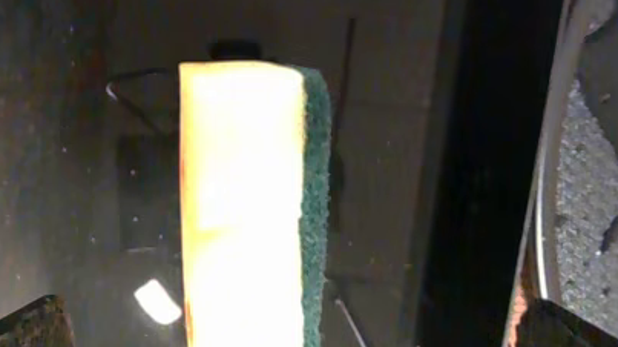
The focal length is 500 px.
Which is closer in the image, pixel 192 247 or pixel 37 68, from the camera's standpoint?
pixel 192 247

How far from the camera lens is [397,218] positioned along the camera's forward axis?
0.596 feet

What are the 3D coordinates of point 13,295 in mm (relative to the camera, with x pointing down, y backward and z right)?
(40, -162, -98)

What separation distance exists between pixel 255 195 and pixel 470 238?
9.3 cm

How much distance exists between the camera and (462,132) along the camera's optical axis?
0.176m

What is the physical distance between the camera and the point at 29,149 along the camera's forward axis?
0.154 metres

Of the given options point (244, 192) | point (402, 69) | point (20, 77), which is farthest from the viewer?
point (402, 69)

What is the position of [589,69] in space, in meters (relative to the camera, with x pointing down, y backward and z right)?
(-0.038, -0.182, 0.102)

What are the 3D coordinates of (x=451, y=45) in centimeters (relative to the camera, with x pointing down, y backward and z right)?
(-4.4, -17.2, 4.9)

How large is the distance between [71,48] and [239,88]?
0.075 metres

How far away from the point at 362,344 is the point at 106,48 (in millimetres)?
137

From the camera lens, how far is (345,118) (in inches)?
6.72

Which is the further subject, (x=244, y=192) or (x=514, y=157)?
(x=514, y=157)

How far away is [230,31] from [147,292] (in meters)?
0.092

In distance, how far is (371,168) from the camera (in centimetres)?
17.6

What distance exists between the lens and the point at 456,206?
17.9cm

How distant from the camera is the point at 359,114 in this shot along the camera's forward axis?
0.562 ft

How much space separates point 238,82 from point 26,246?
0.102 meters

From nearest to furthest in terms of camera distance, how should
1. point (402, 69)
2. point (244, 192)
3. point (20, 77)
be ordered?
point (244, 192), point (20, 77), point (402, 69)

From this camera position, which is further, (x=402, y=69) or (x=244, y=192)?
(x=402, y=69)

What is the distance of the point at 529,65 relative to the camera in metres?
0.152

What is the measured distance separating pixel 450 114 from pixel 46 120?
13.5 centimetres

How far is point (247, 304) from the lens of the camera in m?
0.120
